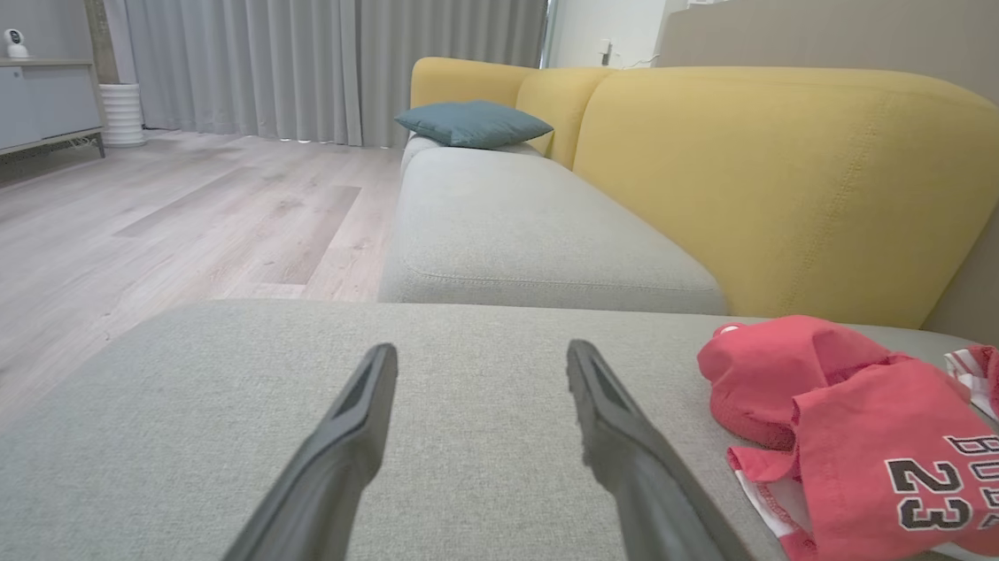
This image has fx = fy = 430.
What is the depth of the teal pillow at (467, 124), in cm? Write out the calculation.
True size ≈ 60.2 cm
Opposite edges: (400, 124), (547, 124)
Size in pixels = 547 - 400 = 147 px
Distance from the camera = focal length · true size / size in pixels = 430 · 60.2 / 147 = 176.1 cm
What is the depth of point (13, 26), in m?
2.036
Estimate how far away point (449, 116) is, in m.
1.661
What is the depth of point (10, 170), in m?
1.979
